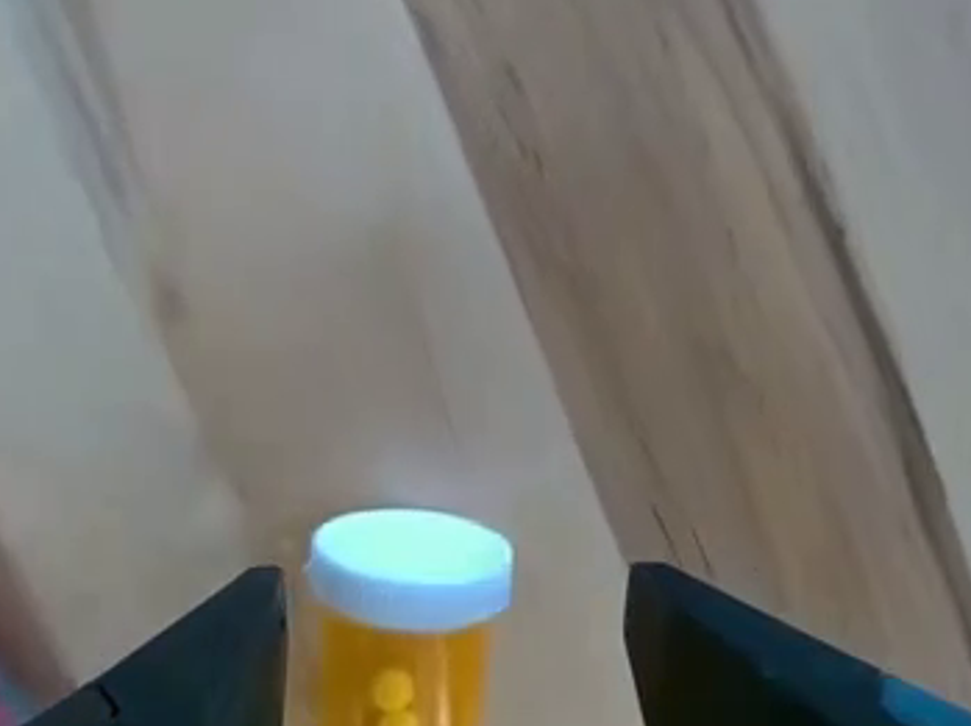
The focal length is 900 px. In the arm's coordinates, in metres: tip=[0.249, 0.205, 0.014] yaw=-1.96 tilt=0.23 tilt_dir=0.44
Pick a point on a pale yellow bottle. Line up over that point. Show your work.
Pale yellow bottle: at (413, 568)
Going straight down, the gripper lands at: (480, 559)
Offset right in the picture ≈ -0.009 m
Offset up in the picture ≈ -0.001 m
Picture right, in the arm's axes = (cos(yaw), sin(yaw)) = (cos(-1.96), sin(-1.96)) = (-0.379, -0.925)
Picture up, in the arm's axes = (-sin(yaw), cos(yaw)) = (0.925, -0.379)
Move = offset right * picture right + offset up * picture up = -0.009 * (-0.379, -0.925) + (-0.001) * (0.925, -0.379) = (0.002, 0.009) m
Goal = tip + move = (0.249, 0.205) + (0.002, 0.009) = (0.251, 0.214) m
Distance to move = sqrt(0.002^2 + 0.009^2) = 0.009 m
Lined up before the move (within 0.02 m)? 0.009 < 0.02, so yes
